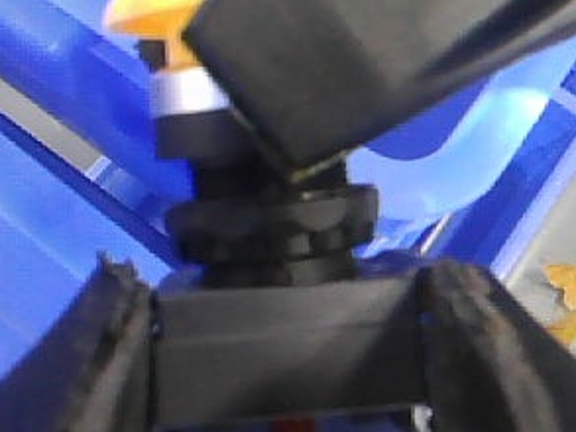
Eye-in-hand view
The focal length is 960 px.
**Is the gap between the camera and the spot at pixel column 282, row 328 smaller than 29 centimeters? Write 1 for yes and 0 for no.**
1

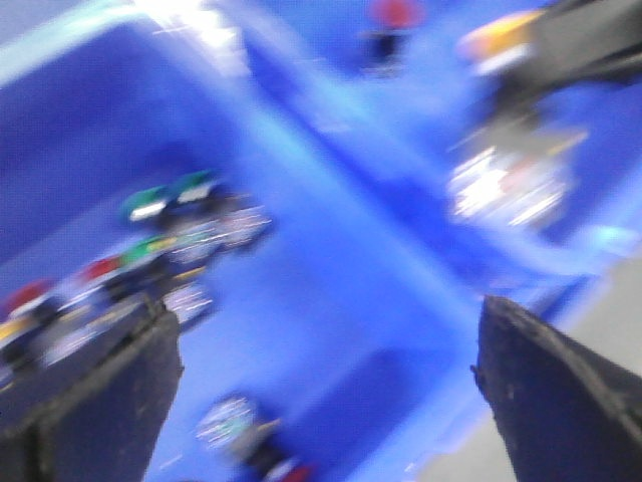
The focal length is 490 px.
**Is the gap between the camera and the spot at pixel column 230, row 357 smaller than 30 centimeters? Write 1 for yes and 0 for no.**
0

